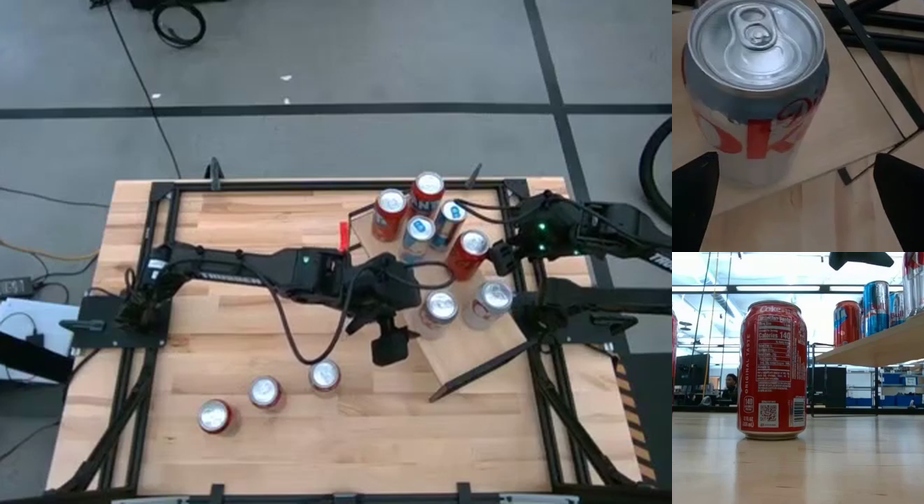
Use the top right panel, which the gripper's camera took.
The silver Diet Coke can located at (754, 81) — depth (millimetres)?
~97 millimetres
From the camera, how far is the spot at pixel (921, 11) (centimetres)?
~54 centimetres
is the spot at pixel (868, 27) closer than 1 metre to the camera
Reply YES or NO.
YES
